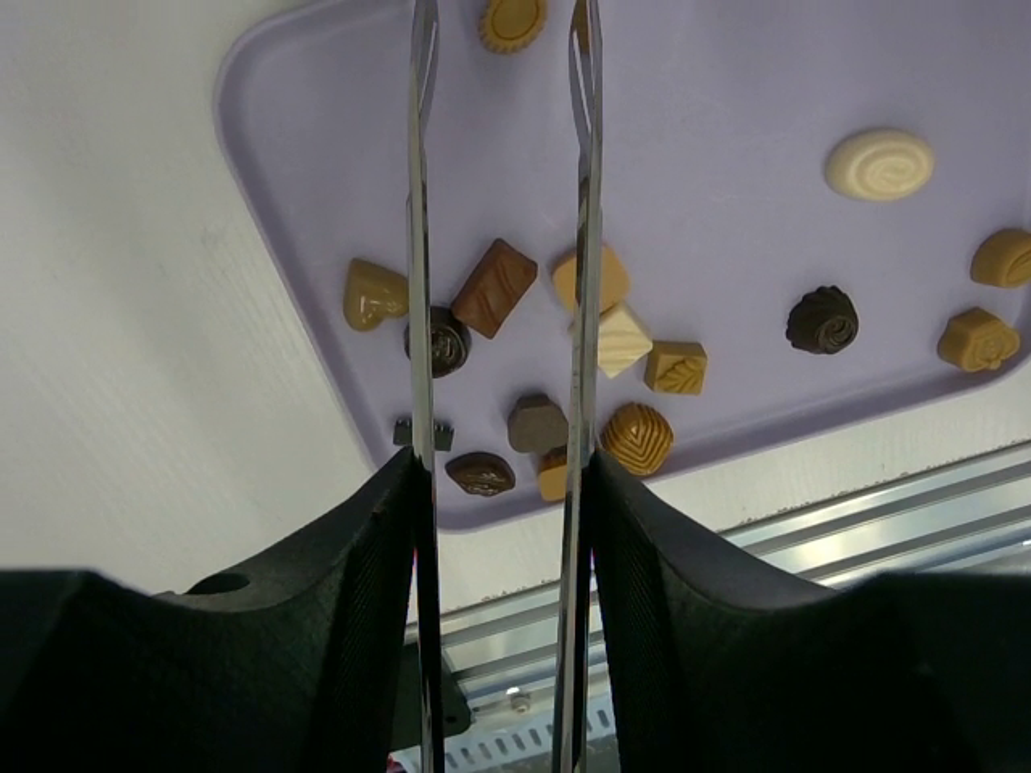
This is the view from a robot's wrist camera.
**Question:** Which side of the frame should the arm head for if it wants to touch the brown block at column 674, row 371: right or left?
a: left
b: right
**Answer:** b

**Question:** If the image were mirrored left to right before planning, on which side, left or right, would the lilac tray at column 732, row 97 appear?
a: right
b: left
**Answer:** b

